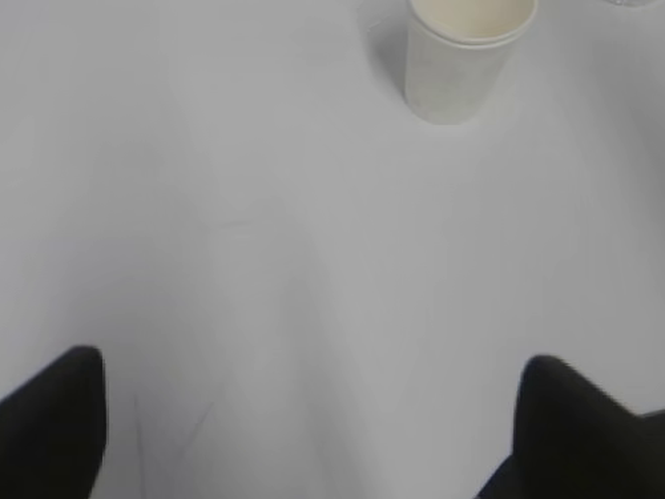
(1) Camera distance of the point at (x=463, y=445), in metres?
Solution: approx. 0.324 m
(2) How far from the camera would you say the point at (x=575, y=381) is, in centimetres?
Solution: approx. 11.0 cm
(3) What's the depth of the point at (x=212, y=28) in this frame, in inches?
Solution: approx. 18.1 in
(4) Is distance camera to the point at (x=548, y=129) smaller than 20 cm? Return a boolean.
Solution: false
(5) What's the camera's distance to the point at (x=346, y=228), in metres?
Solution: approx. 0.380 m
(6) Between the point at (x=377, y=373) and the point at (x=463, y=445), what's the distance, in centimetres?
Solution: approx. 5.2 cm
